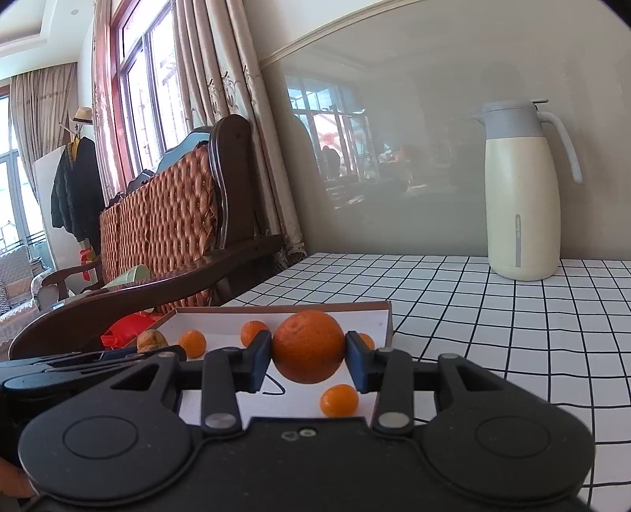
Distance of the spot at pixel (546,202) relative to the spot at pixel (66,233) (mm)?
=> Approx. 3137 millimeters
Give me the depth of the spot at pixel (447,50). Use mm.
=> Approx. 401 millimeters
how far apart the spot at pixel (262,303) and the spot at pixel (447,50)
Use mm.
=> Approx. 604 millimeters
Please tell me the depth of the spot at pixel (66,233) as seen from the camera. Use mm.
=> Approx. 2051 millimeters
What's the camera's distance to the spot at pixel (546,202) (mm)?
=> Approx. 312 millimeters
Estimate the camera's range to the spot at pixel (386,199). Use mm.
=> Approx. 615 millimeters
